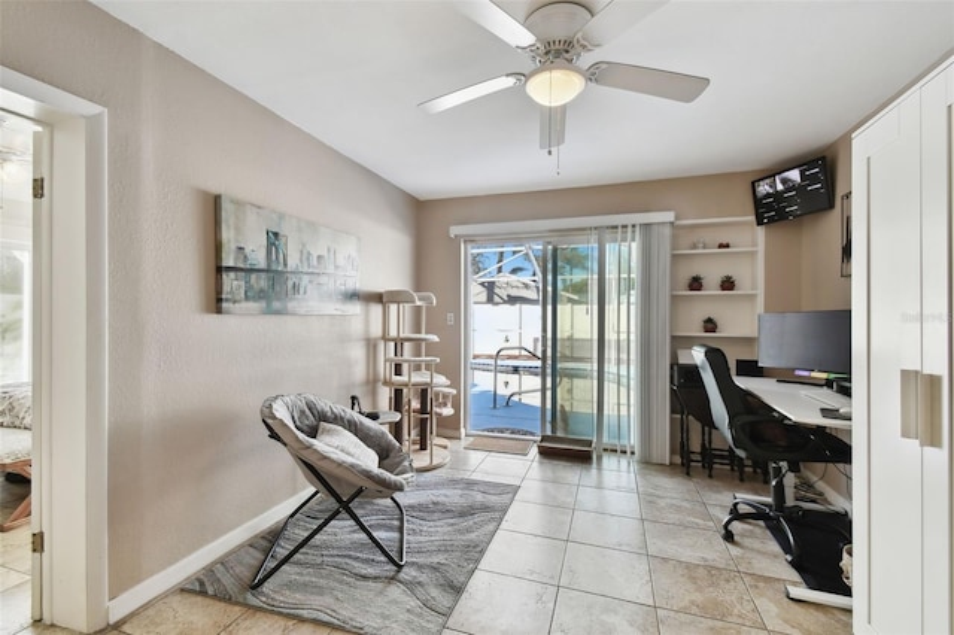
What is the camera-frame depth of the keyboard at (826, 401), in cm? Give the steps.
Edge pixels: (801, 394), (851, 408)
Physical size across the view ≈ 30.6 cm
Size in pixels = √((851 − 801)² + (408 − 394)²) = 52 px
Focal length ≈ 410 px
Distance = focal length × physical size ÷ size in pixels = 410 × 30.6 ÷ 52 = 241.3 cm
